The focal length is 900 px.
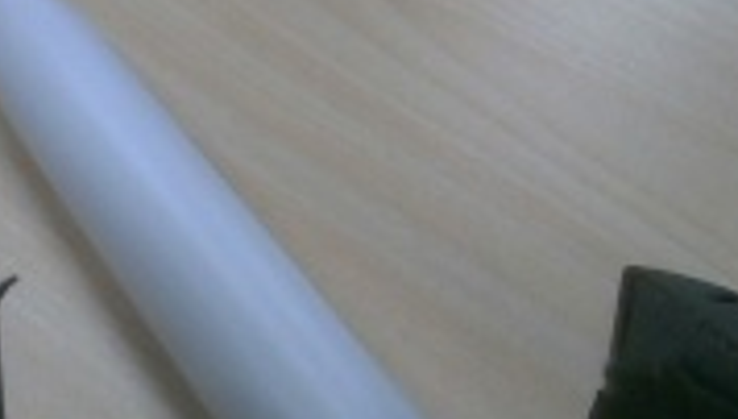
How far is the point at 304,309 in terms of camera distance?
0.143 m

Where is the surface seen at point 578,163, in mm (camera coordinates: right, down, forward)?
(42, -9, 197)

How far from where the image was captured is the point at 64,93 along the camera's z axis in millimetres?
161

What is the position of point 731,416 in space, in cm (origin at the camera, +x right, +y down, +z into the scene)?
(3.0, 1.8, 8.1)

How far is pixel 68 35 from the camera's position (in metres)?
0.170

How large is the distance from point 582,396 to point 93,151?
9.7cm

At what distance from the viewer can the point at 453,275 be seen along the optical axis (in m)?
0.175

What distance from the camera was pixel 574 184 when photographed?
0.193 meters

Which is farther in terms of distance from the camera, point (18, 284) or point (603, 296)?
point (603, 296)

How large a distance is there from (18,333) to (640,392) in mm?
104

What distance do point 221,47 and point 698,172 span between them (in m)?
0.104

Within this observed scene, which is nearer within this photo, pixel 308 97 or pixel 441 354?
pixel 441 354

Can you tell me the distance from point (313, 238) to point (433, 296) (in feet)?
0.082

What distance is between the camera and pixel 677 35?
22.6cm

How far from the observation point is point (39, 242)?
0.161m

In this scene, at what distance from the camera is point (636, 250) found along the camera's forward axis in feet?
0.612

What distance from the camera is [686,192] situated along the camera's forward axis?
19.8 centimetres

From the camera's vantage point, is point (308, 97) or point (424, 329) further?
point (308, 97)

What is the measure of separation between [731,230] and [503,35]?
64mm

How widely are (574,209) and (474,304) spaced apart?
33 mm

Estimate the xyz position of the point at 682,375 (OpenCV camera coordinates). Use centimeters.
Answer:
(2.8, 1.5, 8.8)
